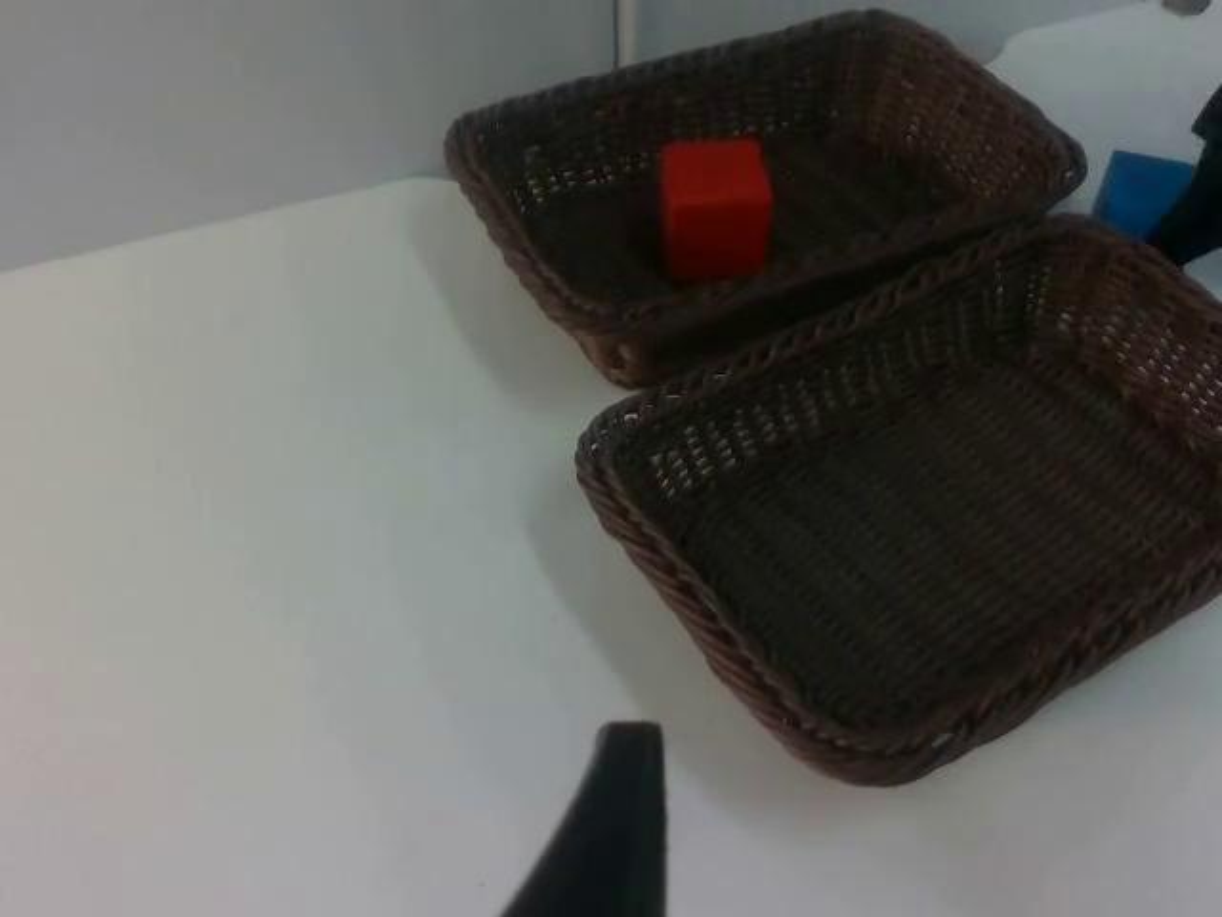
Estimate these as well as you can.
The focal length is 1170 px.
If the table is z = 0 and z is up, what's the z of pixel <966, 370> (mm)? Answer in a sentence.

It's 17mm up.

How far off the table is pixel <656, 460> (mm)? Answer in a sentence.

Its height is 42mm.

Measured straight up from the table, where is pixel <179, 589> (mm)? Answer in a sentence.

It's 0mm up.

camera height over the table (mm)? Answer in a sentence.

The camera is at 410mm.

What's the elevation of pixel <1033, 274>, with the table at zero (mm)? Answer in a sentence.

It's 49mm up.

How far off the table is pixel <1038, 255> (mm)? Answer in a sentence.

Its height is 58mm.

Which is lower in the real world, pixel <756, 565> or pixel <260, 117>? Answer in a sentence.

It's pixel <756, 565>.

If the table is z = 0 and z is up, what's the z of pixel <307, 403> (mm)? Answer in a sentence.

It's 0mm up.

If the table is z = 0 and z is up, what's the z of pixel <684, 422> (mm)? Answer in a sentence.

Its height is 52mm.

